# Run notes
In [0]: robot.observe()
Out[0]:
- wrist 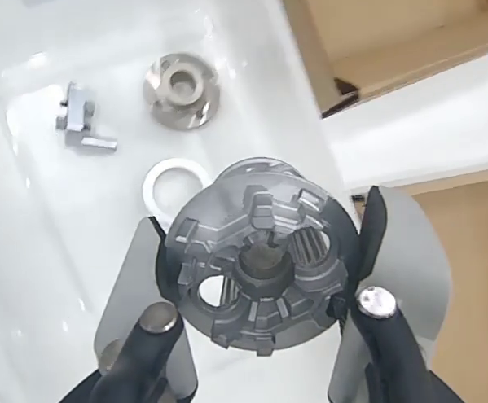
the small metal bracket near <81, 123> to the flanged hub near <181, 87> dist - 7 centimeters
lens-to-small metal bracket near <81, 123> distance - 28 centimeters
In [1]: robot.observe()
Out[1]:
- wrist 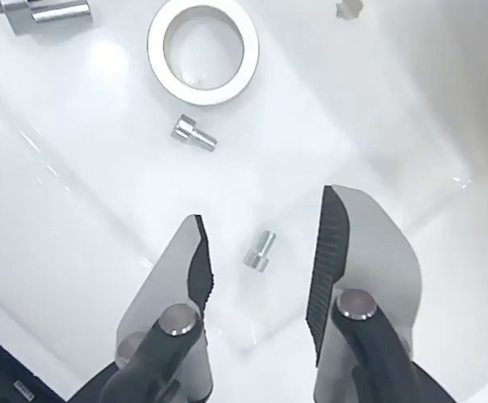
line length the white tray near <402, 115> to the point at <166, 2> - 13 centimeters
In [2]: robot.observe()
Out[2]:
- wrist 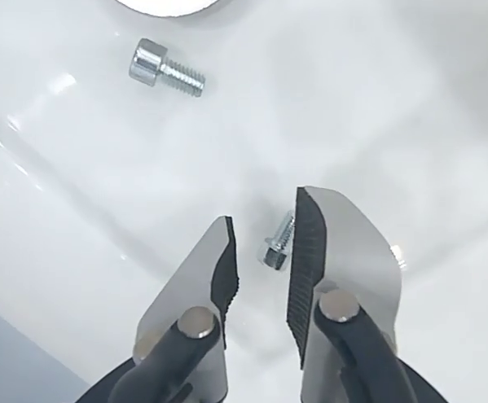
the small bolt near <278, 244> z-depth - 16 centimeters
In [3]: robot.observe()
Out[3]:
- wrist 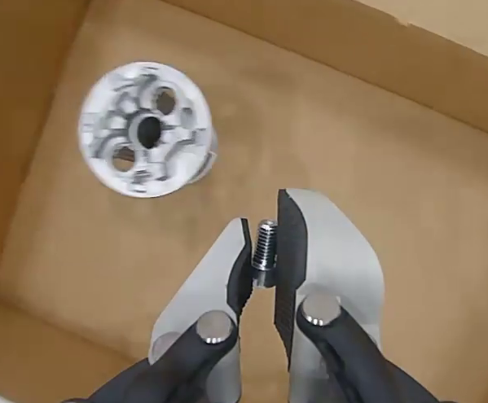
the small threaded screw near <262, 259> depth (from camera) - 11 centimeters
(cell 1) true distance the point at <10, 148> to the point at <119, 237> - 7 centimeters
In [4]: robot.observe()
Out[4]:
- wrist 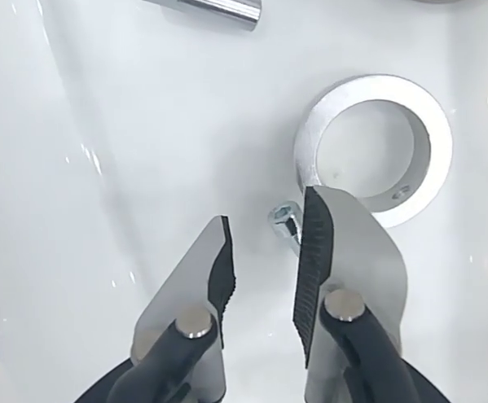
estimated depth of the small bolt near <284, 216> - 15 centimeters
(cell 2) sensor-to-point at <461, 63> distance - 12 centimeters
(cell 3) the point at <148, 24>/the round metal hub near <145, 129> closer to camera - The round metal hub near <145, 129>
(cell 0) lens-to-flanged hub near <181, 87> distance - 29 centimeters
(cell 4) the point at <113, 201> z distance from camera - 16 centimeters
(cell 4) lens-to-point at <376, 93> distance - 13 centimeters
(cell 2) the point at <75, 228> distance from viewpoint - 17 centimeters
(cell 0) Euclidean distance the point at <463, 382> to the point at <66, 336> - 34 centimeters
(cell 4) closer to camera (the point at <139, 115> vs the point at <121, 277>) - The point at <139, 115>
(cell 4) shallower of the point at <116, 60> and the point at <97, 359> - The point at <116, 60>
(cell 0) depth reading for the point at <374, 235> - 10 centimeters
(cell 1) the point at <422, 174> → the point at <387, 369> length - 17 centimeters
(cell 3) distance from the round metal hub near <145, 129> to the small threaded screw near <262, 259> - 8 centimeters
